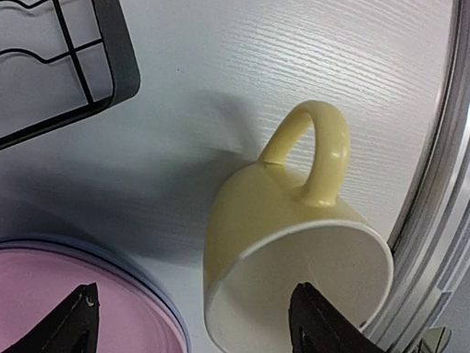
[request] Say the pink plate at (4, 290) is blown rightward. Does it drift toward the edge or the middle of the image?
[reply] the middle
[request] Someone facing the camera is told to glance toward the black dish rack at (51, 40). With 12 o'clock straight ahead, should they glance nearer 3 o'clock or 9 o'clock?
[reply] 3 o'clock
